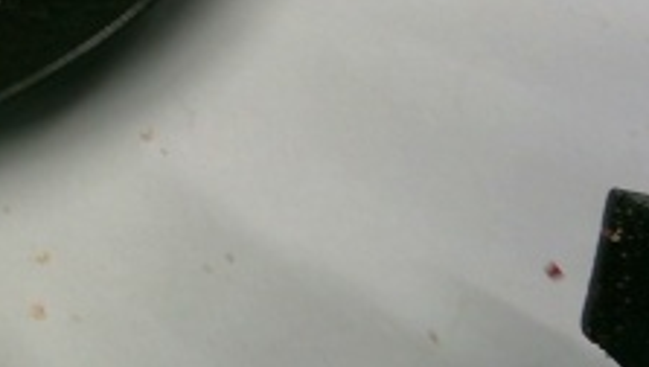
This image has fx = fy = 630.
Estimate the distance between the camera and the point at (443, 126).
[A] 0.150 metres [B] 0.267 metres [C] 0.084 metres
[A] 0.150 metres
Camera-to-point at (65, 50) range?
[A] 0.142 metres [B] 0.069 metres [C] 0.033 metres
[A] 0.142 metres
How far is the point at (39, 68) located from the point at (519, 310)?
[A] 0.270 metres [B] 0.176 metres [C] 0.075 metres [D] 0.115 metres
[D] 0.115 metres
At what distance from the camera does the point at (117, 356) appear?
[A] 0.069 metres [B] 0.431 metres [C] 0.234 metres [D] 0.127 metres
[D] 0.127 metres
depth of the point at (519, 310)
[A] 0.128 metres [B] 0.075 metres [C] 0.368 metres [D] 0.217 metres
[A] 0.128 metres
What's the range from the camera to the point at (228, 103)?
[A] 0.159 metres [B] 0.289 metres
[A] 0.159 metres
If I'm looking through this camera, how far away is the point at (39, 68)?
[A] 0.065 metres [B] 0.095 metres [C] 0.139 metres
[C] 0.139 metres
